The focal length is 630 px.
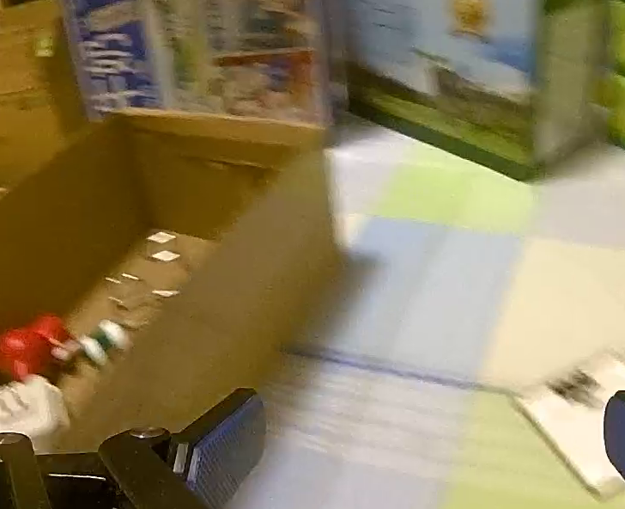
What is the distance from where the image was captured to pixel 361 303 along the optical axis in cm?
49.5

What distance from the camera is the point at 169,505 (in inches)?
3.00

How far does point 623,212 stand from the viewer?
534 millimetres

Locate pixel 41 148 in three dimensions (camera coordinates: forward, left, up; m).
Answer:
(1.300, 0.597, 0.222)

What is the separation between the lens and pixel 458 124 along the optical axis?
2.051 ft

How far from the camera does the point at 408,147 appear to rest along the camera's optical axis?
67.8 centimetres

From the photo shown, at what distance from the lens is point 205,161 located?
20.77 inches

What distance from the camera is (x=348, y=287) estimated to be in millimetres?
512

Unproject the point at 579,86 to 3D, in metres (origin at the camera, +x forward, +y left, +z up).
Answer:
(0.578, -0.259, 0.167)

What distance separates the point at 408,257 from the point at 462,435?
0.186 metres

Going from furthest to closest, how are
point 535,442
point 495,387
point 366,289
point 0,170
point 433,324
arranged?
point 0,170
point 366,289
point 433,324
point 495,387
point 535,442

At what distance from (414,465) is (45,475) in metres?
0.315

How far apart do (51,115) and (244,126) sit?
0.924 meters

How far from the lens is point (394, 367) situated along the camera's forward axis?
43.7 centimetres

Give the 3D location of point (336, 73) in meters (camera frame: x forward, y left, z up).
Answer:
(0.669, -0.023, 0.192)

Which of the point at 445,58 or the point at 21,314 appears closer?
the point at 21,314

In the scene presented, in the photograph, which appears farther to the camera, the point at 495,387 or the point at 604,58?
the point at 604,58

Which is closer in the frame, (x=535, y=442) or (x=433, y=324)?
(x=535, y=442)

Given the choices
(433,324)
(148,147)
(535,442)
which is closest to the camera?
(535,442)

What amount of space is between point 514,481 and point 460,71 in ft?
1.292

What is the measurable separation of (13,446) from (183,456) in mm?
28

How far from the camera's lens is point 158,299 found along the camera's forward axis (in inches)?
20.85

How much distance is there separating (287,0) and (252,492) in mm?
447
